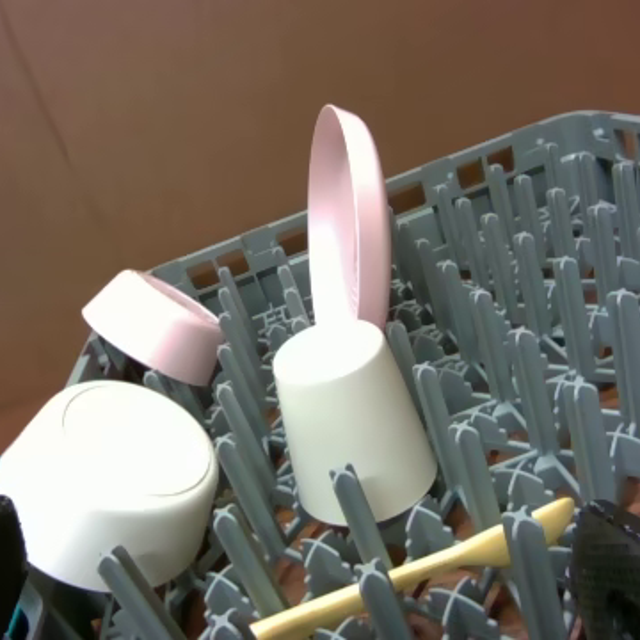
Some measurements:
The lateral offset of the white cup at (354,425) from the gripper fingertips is 1.1 inches to the right.
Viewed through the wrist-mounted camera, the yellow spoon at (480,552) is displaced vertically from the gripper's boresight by 4.9 inches down.
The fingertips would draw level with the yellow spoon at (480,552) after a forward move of 4.4 inches.
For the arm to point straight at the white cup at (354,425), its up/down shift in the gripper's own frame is 3.4 inches down.
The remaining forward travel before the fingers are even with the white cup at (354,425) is 6.0 inches.
